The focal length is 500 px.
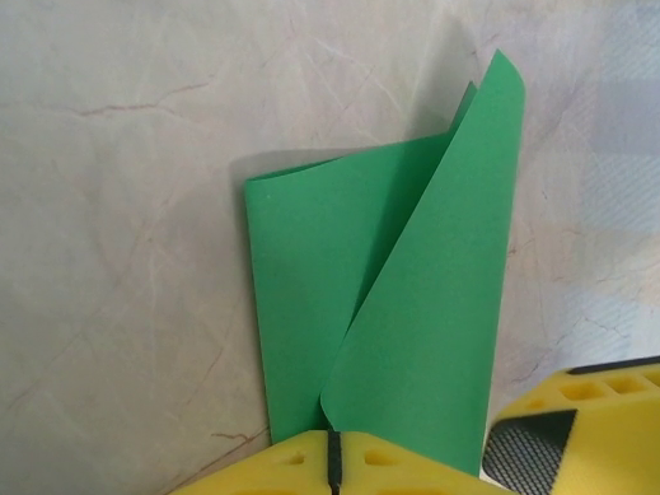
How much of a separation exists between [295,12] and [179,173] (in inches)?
1.20

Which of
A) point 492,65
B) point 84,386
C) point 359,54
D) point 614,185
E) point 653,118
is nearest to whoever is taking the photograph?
point 84,386

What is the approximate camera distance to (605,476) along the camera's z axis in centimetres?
12.5

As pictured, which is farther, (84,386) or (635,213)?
(635,213)

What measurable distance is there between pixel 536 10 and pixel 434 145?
0.188 ft

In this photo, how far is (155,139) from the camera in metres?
0.062

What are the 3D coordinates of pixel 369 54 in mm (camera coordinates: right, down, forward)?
(7, -33, 87)

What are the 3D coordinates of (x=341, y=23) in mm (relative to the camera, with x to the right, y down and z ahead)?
(2, -36, 82)

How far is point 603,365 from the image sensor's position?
0.484 ft

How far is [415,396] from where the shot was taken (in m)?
0.107

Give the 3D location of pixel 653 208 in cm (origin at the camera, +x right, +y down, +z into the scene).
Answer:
(17.0, -2.1, 26.1)

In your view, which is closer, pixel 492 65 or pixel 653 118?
pixel 492 65

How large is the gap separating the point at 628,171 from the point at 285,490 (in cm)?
21.4

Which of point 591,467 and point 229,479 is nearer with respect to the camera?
point 229,479

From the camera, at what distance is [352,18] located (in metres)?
0.083

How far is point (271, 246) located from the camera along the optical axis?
7.7 centimetres

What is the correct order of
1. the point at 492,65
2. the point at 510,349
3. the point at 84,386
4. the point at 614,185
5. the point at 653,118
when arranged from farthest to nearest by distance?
the point at 653,118, the point at 614,185, the point at 510,349, the point at 492,65, the point at 84,386

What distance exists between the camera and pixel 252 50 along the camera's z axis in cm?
7.0

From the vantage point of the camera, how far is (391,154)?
9.4 centimetres

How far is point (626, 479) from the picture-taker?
125mm

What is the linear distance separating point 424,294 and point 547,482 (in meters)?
0.067

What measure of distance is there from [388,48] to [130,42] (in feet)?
0.158

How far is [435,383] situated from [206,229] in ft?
0.218
